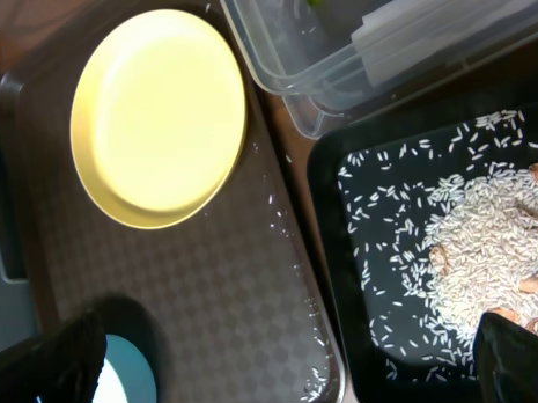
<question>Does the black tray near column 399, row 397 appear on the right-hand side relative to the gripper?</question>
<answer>yes</answer>
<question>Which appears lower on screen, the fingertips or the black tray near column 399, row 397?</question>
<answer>the black tray near column 399, row 397</answer>
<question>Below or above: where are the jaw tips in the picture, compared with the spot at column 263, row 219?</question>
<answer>below</answer>
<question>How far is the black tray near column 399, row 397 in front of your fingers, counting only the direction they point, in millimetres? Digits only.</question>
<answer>105</answer>
